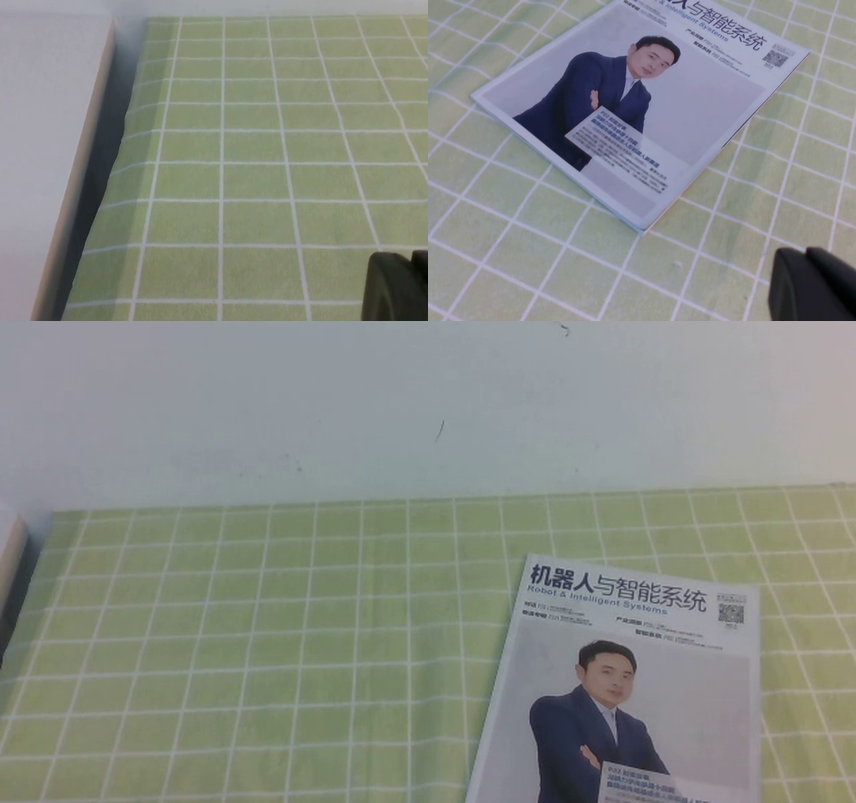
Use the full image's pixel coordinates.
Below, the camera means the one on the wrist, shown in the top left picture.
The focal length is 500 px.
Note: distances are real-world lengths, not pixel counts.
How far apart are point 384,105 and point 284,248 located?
186mm

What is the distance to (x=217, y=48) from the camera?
0.514 meters

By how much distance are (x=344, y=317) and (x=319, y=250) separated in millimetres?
47

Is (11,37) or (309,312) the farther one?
(11,37)

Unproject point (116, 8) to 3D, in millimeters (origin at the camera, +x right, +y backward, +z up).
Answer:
(-111, -566, 172)

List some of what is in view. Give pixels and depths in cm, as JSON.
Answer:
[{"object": "white ledge", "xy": [15, 165], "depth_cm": 38.0}]

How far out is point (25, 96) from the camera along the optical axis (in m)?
0.452

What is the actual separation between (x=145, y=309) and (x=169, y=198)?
0.290 ft

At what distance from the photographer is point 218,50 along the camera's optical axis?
0.509m

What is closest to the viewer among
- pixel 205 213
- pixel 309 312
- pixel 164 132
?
pixel 309 312

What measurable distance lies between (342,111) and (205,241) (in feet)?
0.596

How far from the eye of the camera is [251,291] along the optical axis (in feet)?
0.944

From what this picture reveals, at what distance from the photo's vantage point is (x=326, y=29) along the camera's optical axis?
537 mm

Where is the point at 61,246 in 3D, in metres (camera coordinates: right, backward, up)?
(-0.103, -0.336, -0.058)

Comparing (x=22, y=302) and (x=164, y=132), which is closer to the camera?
(x=22, y=302)

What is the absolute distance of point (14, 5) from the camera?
22.39 inches

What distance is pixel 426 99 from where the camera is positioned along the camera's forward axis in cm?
43.4

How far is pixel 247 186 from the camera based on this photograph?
1.162 ft
